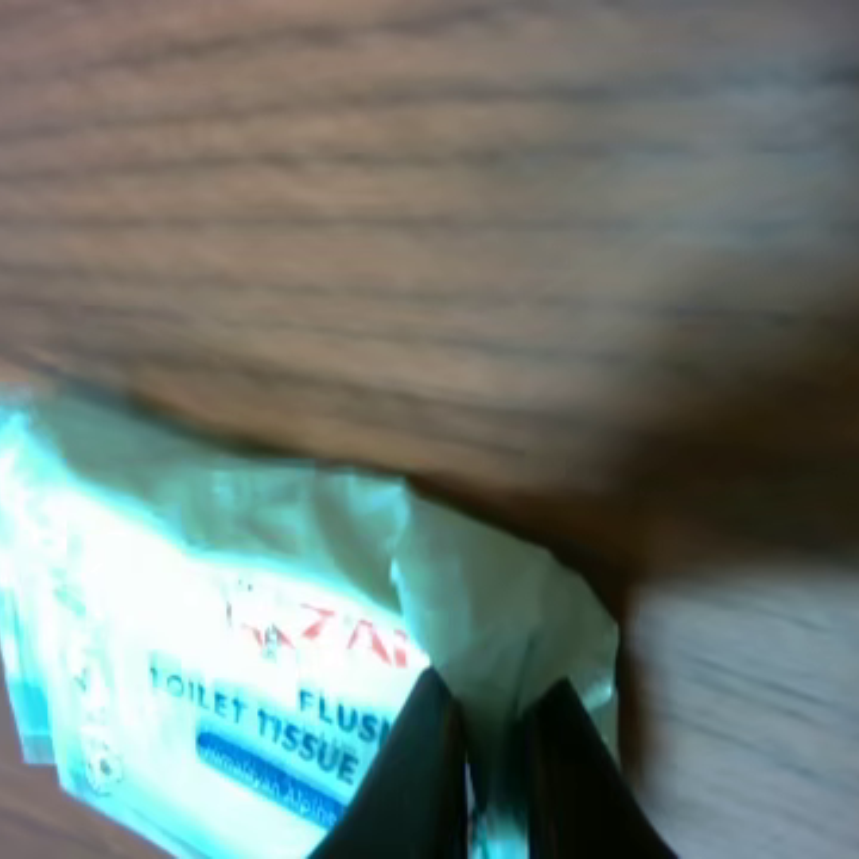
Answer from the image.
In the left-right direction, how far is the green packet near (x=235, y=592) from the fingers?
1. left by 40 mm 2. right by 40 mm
1. left by 40 mm
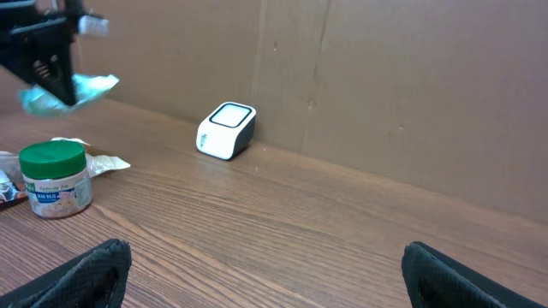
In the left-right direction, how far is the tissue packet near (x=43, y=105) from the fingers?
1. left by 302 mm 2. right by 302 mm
1. left by 302 mm
